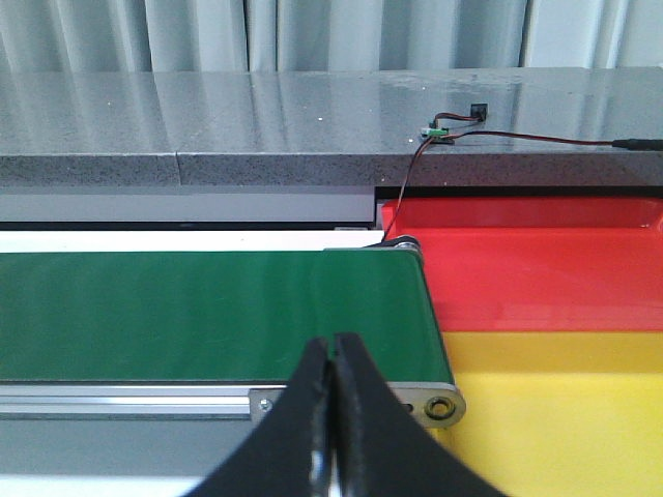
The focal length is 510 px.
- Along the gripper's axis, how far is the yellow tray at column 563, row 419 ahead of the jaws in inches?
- 6.8 inches.
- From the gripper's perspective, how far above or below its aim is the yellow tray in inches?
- Down by 6.2 inches.
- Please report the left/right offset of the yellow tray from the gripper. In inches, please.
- Right by 5.8 inches.
